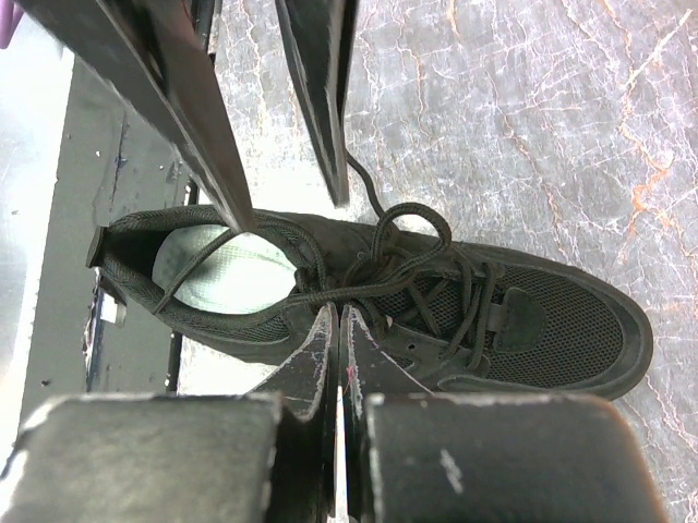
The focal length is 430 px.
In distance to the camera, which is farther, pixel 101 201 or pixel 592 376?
pixel 101 201

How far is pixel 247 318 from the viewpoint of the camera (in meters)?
0.196

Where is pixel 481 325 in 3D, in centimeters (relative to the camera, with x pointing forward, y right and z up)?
(18.9, 5.9, -2.8)

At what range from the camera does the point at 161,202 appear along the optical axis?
1.043 feet

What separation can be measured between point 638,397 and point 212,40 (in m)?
0.386

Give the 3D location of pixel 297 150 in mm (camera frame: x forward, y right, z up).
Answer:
(307, -36, 81)

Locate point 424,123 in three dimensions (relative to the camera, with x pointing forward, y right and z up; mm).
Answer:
(294, 54, 96)

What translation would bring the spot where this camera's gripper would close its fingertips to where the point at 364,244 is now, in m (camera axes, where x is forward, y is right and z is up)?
(0.041, 0.010, 0.029)

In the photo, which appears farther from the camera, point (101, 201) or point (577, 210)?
point (101, 201)

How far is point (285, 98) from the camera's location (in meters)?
0.316

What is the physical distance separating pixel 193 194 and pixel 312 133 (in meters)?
0.224

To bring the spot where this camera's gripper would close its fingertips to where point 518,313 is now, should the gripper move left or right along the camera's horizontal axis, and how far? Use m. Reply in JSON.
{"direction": "right", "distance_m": 0.080}

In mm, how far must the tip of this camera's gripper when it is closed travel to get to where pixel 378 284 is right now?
36

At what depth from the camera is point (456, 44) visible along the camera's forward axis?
30.0cm

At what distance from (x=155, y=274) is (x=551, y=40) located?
29.9cm

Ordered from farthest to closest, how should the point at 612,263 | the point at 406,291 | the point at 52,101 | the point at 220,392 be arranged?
the point at 52,101
the point at 220,392
the point at 612,263
the point at 406,291

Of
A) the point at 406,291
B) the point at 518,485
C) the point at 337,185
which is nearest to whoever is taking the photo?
the point at 518,485

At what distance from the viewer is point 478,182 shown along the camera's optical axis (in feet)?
0.924

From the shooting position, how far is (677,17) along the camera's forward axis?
277 mm

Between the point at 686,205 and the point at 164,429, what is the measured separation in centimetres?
31.9

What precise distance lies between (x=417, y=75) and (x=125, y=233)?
0.721 ft

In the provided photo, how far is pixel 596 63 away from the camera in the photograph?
0.922ft

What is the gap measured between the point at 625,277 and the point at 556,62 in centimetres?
14.9

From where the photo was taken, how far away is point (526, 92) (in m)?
0.286

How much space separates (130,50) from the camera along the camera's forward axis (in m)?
0.094

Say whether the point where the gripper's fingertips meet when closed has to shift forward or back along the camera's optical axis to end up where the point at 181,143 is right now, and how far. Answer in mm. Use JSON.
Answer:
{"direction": "back", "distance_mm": 34}
